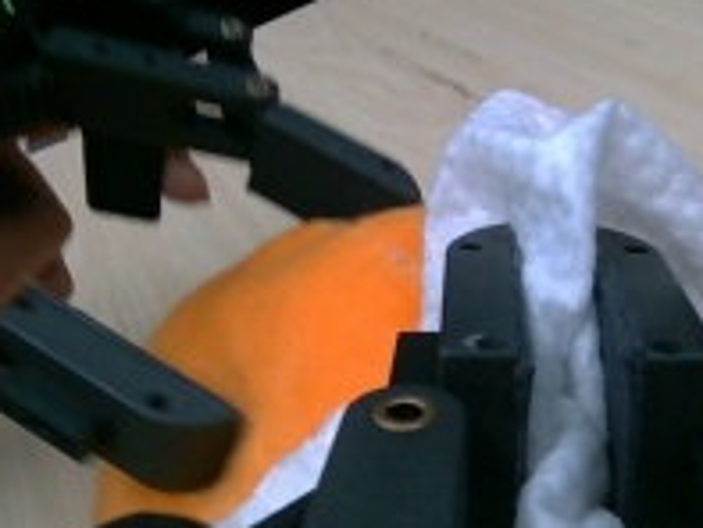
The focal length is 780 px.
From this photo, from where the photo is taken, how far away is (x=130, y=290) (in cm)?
32.6

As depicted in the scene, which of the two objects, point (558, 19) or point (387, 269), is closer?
point (387, 269)

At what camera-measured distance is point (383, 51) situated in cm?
43.3

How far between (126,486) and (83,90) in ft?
0.300

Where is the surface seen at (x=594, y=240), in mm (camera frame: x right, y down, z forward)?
(30, -3, 93)

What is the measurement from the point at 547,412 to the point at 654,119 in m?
0.259

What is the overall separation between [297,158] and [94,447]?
0.073m

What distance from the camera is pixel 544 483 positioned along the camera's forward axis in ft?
0.257

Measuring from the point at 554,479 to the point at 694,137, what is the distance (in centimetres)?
25.2

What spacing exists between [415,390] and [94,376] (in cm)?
7.0

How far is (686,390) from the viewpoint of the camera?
0.070 m

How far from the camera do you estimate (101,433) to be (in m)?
0.130

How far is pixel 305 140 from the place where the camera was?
170mm

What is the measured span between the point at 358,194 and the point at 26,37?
79mm

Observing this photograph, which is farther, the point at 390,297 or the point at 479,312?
the point at 390,297

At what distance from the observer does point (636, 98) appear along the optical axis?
324mm

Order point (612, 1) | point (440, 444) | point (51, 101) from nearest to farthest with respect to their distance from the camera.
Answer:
point (440, 444) → point (51, 101) → point (612, 1)

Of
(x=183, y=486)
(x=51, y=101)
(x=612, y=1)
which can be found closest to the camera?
(x=183, y=486)

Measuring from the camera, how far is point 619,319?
0.257ft

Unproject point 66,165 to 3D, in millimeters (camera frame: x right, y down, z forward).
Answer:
(-150, -53, 441)

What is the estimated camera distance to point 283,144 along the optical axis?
17.4cm

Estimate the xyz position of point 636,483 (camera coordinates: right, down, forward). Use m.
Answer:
(0.028, 0.022, 0.074)
